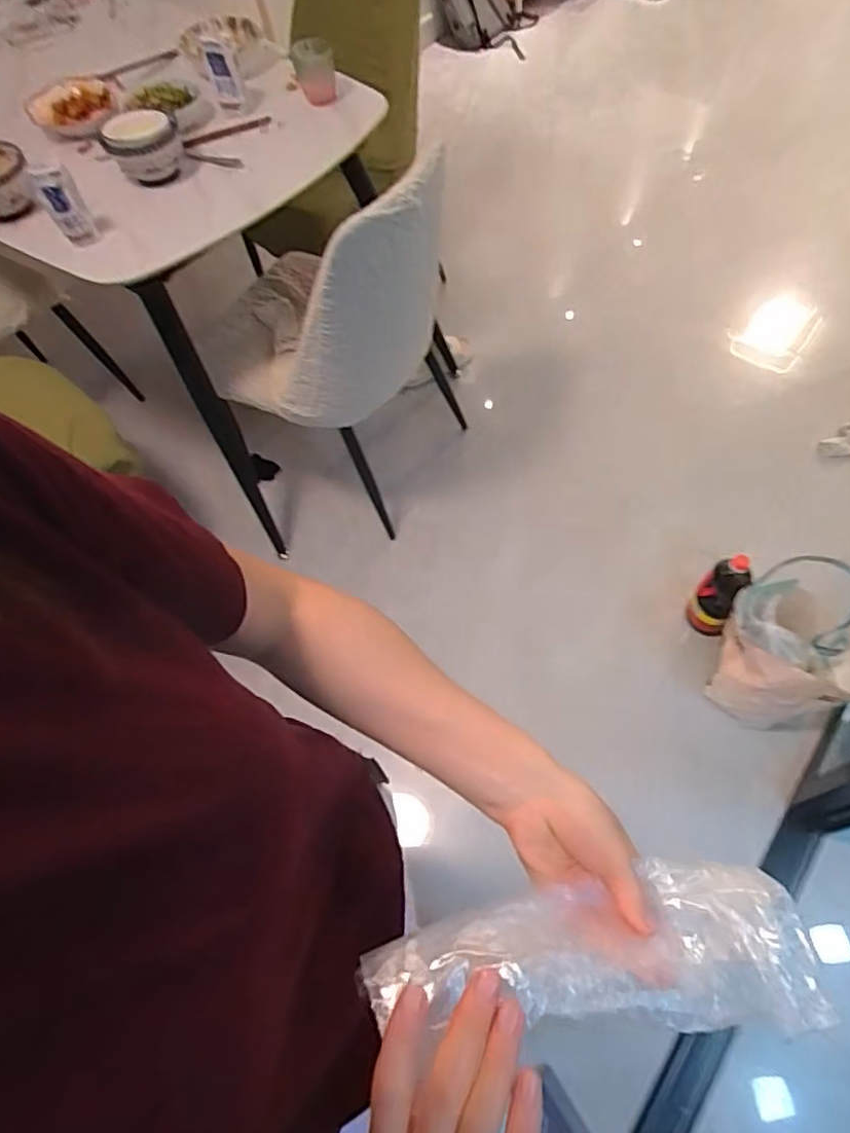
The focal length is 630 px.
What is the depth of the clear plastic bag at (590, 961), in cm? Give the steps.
Edge pixels: (361, 960), (818, 967)
True size ≈ 26.1 cm
Size in pixels = √((818 - 361)² + (967 - 960)²) = 457 px
Depth = focal length · true size / size in pixels = 630 · 26.1 / 457 = 36.0 cm
